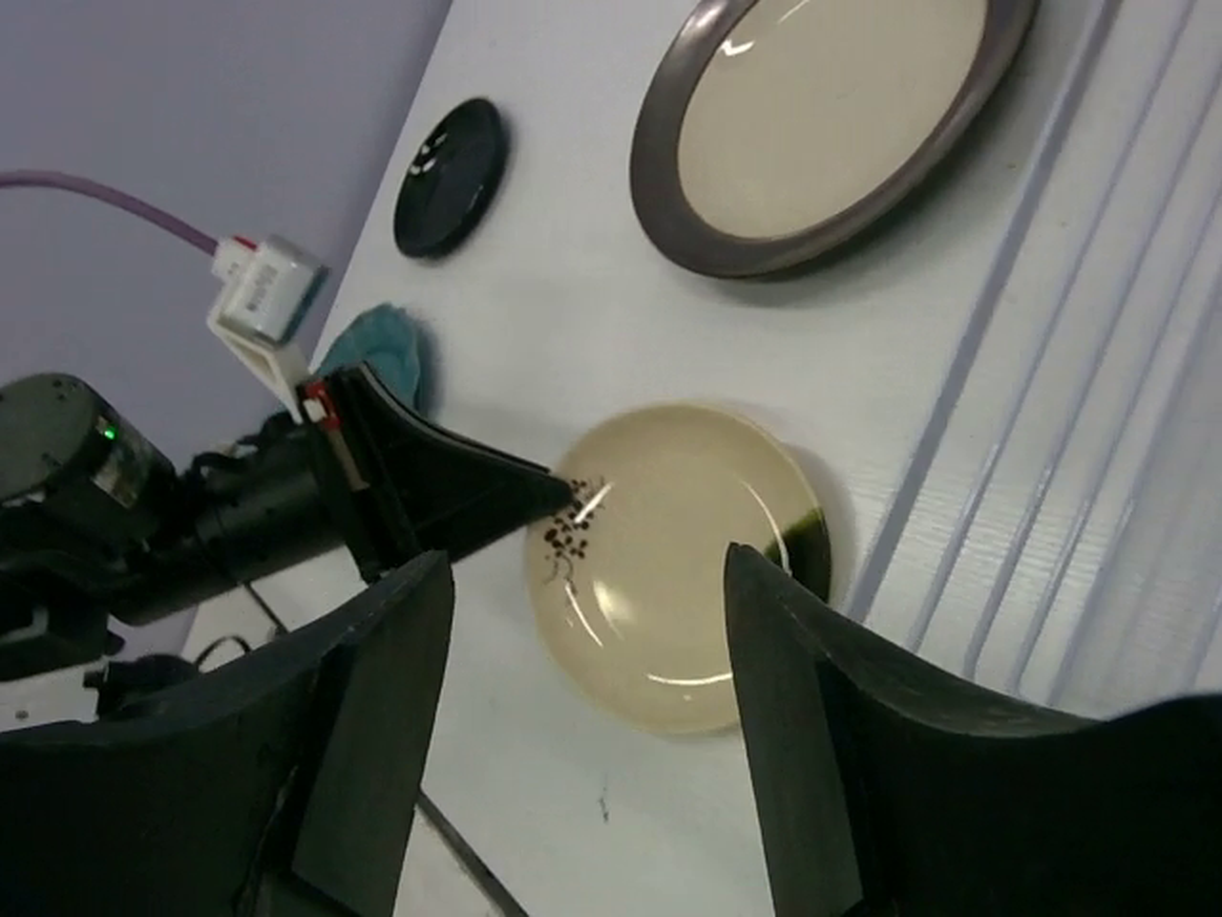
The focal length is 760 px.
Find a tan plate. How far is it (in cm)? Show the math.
Position in the image: (676, 482)
Edge pixels: (581, 684), (763, 432)
Size in pixels = sqrt((763 - 581)^2 + (684 - 432)^2) = 311 px
True size: about 15.2 cm
Depth = focal length * true size / size in pixels = 760 * 15.2 / 311 = 37.1 cm
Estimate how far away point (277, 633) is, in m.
0.653
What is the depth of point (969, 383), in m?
0.301
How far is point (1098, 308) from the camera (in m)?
0.275
